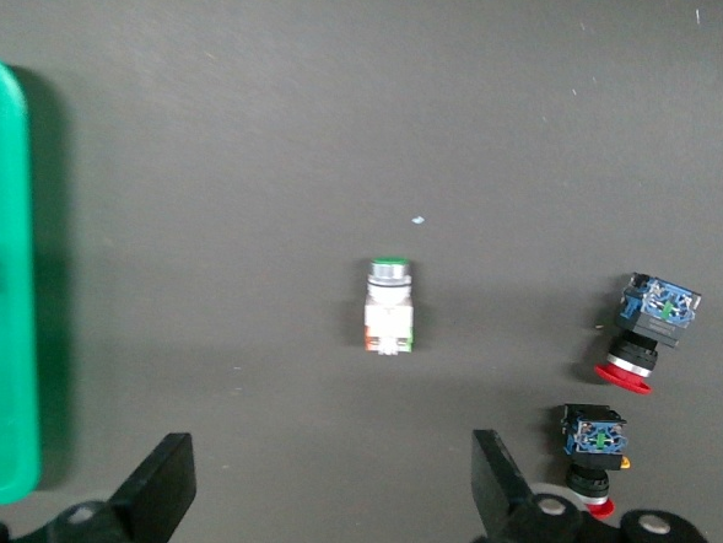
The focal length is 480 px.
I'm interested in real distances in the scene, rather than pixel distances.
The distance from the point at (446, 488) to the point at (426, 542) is 5.3 cm.
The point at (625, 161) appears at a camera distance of 31.8 cm.
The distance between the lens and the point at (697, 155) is 31.5 cm.
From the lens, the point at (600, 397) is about 35.1 cm away.
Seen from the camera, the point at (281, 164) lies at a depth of 33.1 cm.
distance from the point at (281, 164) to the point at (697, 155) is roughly 28.0 cm
